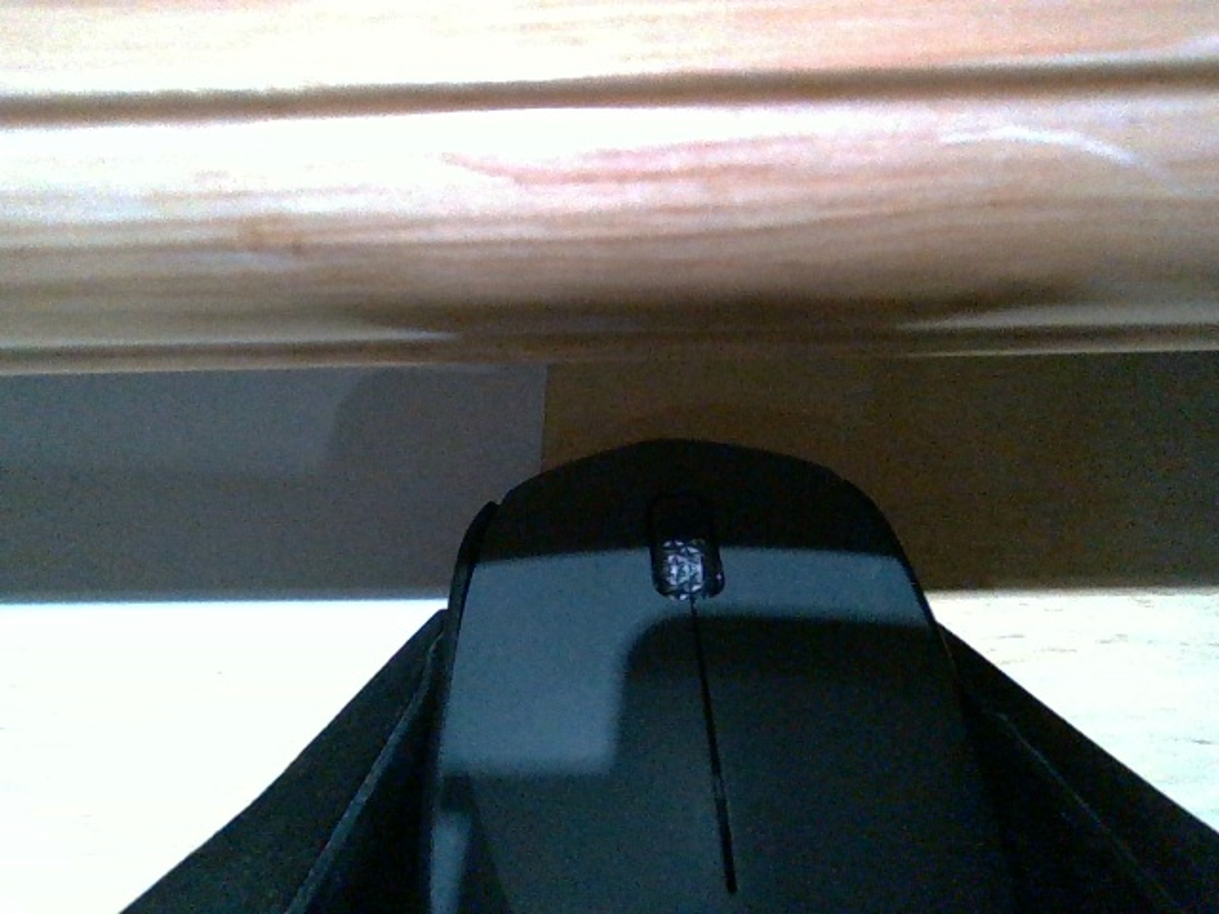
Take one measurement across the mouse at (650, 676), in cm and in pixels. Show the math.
Real span ≈ 5.5 cm
Endpoints: (440, 676), (953, 676)
Span in the image = 953 - 440 = 513 px
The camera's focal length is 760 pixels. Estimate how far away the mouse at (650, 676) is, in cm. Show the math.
Depth = focal length * real span / span in the image = 760 * 5.5 / 513 = 8.1 cm
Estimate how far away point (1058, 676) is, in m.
0.101
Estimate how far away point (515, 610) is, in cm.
8.4
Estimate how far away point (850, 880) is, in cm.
6.8
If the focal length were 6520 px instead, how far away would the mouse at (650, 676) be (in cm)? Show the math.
Depth = focal length * real span / span in the image = 6520 * 5.5 / 513 = 69.9 cm
